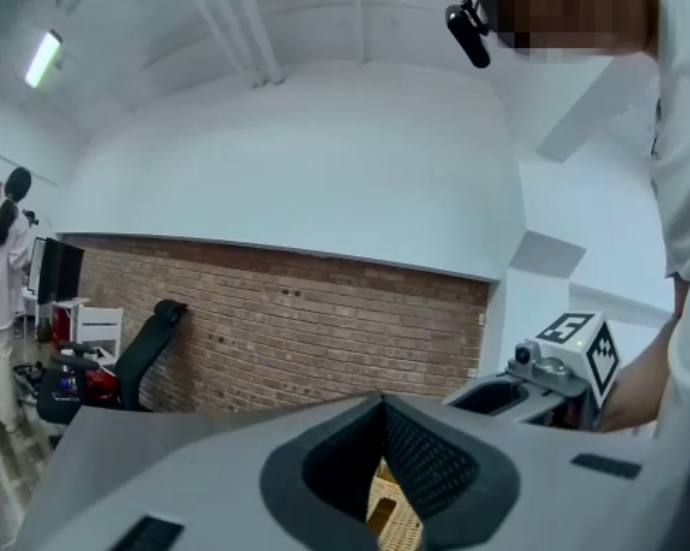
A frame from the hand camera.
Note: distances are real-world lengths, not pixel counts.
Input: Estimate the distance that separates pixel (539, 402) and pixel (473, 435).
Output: 5.3in
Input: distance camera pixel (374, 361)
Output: 41.6in
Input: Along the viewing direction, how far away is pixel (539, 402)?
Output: 4.4in
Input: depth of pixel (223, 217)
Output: 47.3in
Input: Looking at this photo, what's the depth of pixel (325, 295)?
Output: 45.6in
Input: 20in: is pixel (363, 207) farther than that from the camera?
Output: yes
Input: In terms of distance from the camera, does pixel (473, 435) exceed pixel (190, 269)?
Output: no
